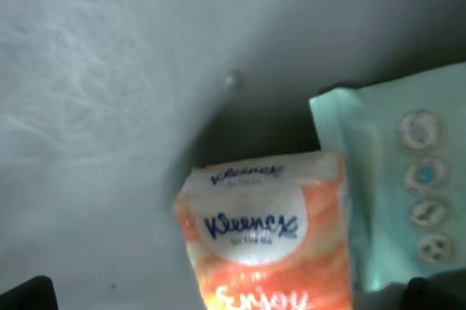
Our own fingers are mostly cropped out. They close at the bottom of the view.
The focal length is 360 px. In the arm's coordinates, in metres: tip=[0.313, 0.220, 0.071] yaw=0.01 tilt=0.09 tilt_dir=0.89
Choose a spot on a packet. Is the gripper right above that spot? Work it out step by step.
Packet: at (260, 206)
Where the gripper would land: (217, 246)
Offset right in the image ~ 0.013 m
Offset up in the image ~ 0.015 m
Image right, in the arm's axes = (cos(yaw), sin(yaw)) = (cos(0.01), sin(0.01)) = (1.000, 0.010)
Image up, in the arm's axes = (-sin(yaw), cos(yaw)) = (-0.010, 1.000)
Move = offset right * image right + offset up * image up = 0.013 * (1.000, 0.010) + 0.015 * (-0.010, 1.000) = (0.013, 0.015) m
New position = tip + move = (0.313, 0.220) + (0.013, 0.015) = (0.326, 0.235) m
Distance to move = sqrt(0.013**2 + 0.015**2) = 0.01985 m
Lined up (within 0.02 m)? 0.01985 < 0.02, so yes
